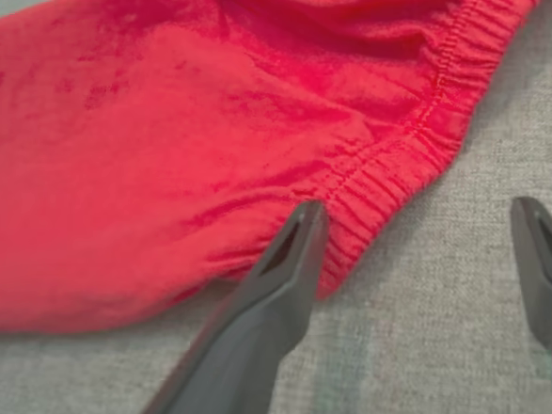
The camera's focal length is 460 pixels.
- elastic waistband (x, y): (458, 84)
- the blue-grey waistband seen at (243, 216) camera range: Not in the image.
